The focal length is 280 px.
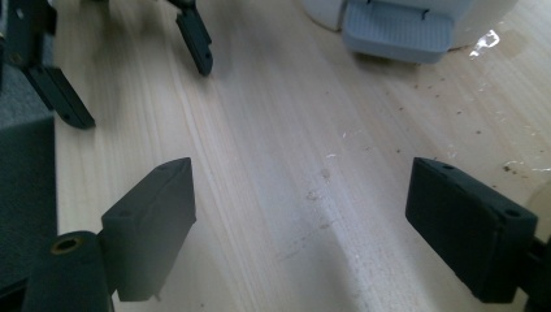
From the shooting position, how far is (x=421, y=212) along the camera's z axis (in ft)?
0.298

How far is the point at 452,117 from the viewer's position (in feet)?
0.613

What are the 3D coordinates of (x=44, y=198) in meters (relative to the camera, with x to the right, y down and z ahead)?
(-0.200, 0.037, 0.243)

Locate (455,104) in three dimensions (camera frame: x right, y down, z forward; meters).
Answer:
(0.123, -0.035, 0.191)

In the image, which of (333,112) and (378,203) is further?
(333,112)

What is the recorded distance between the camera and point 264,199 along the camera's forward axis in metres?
0.162

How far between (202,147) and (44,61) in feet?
0.321

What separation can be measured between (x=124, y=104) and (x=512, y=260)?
0.211m

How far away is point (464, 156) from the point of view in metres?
0.174

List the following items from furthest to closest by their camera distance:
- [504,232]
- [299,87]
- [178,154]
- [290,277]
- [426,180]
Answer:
[299,87] > [178,154] > [290,277] > [426,180] > [504,232]

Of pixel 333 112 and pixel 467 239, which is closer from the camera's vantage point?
pixel 467 239

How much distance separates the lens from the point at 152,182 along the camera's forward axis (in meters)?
0.079

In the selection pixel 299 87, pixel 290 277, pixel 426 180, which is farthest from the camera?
pixel 299 87

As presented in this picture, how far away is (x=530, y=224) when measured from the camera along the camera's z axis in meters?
0.062

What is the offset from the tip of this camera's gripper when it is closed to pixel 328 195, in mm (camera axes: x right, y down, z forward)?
(22, 17, 51)

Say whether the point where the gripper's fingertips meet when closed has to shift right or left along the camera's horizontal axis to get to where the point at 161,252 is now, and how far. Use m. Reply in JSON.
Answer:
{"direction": "left", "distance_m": 0.039}

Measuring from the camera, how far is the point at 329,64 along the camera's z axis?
207 mm

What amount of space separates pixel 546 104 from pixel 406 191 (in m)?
0.125

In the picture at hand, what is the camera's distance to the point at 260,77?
0.202m

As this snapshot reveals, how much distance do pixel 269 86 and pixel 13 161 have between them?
24.1 centimetres

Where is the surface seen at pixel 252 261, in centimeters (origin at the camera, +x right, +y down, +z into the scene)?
(-1.2, 5.6, 14.8)

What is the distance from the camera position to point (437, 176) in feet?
0.273

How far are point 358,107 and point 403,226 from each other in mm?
81

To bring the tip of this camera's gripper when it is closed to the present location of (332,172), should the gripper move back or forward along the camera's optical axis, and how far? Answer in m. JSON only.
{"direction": "forward", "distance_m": 0.057}

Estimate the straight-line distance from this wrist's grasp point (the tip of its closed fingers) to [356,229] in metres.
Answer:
0.065

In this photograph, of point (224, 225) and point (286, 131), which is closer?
point (224, 225)
